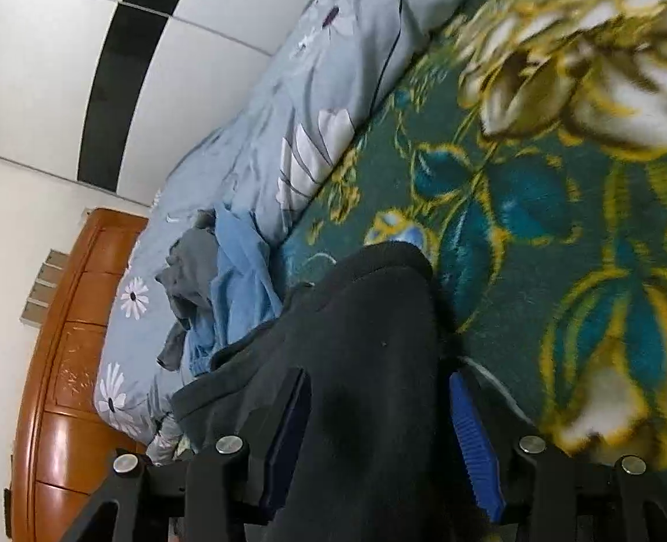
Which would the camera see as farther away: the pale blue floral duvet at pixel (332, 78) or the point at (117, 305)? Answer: the point at (117, 305)
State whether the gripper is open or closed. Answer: The gripper is open.
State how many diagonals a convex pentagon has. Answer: A convex pentagon has five diagonals.
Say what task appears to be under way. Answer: Picking up clothes from a bed
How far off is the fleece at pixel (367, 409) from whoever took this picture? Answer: around 0.126 m
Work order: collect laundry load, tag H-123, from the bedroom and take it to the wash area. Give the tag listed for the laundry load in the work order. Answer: H-123
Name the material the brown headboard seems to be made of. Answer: Polished wood
